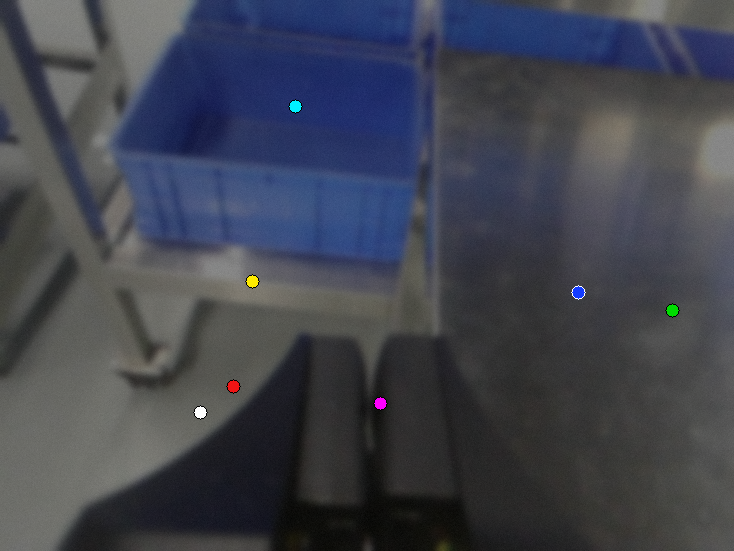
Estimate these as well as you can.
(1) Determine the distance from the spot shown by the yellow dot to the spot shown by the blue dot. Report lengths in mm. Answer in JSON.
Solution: {"result_mm": 545}
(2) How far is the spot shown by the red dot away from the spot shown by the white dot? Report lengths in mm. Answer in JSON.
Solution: {"result_mm": 79}
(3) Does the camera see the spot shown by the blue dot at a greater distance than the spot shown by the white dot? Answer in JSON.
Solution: {"result": false}
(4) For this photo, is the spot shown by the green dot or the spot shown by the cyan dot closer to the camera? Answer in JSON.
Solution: {"result": "spot shown by the green dot"}
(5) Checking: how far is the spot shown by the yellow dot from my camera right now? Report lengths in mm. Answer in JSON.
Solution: {"result_mm": 815}
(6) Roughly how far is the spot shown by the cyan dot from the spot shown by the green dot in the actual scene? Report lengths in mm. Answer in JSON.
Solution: {"result_mm": 804}
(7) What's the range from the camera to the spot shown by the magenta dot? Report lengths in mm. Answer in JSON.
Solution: {"result_mm": 98}
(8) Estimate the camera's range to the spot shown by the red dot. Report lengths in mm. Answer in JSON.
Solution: {"result_mm": 1130}
